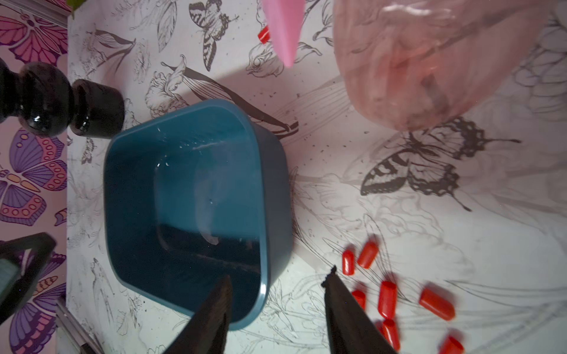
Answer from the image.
(1) What advance is still needed to bring the fingertips level with the dark vase?
A: 69 mm
B: 126 mm
C: 228 mm
Solution: C
(2) Give me the in-plane correction for aiming the gripper at the dark vase.
A: left: 327 mm / down: 43 mm
B: right: 327 mm / down: 43 mm
C: right: 327 mm / up: 43 mm
D: left: 327 mm / up: 43 mm
Solution: D
